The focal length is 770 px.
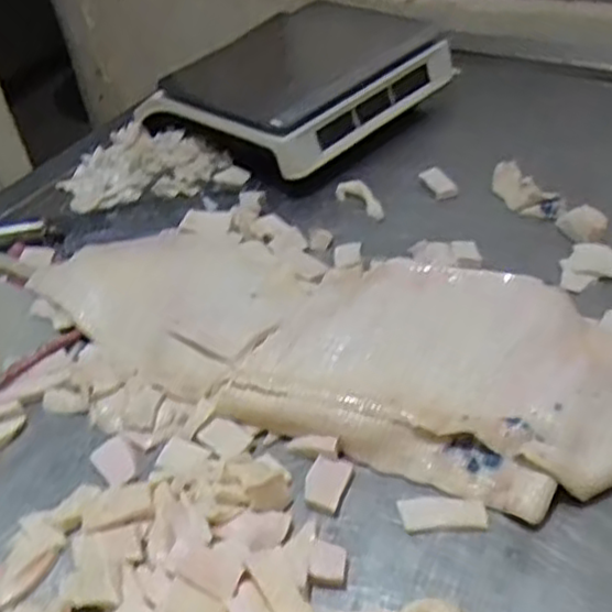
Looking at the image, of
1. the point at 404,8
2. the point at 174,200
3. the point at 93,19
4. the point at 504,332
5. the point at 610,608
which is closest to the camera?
the point at 610,608

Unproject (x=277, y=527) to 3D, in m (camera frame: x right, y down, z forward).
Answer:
(-0.021, 0.164, 0.563)

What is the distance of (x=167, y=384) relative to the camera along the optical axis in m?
0.679

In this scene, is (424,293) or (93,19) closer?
(424,293)

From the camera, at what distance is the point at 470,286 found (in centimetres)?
66.3

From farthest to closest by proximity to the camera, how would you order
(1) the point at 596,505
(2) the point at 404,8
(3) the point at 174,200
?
(2) the point at 404,8, (3) the point at 174,200, (1) the point at 596,505

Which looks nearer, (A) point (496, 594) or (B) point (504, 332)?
(A) point (496, 594)

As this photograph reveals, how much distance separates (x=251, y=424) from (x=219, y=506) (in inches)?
3.82

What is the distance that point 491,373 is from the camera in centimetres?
62.5

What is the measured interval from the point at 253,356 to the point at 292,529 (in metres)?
0.160

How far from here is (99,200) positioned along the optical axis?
961 millimetres

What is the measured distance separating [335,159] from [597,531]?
1.801 feet

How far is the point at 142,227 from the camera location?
88.3cm

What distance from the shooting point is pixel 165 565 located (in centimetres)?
51.8

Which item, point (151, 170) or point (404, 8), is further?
point (404, 8)

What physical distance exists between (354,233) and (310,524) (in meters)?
0.382

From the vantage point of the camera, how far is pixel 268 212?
88.5cm

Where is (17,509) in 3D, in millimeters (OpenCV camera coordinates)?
(-235, 165, 619)

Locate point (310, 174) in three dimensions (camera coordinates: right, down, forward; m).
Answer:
(0.006, -0.156, 0.914)

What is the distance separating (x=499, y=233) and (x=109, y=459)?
1.569 feet

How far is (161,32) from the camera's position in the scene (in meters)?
1.947

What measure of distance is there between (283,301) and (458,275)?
0.524 ft

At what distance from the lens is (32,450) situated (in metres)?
0.664
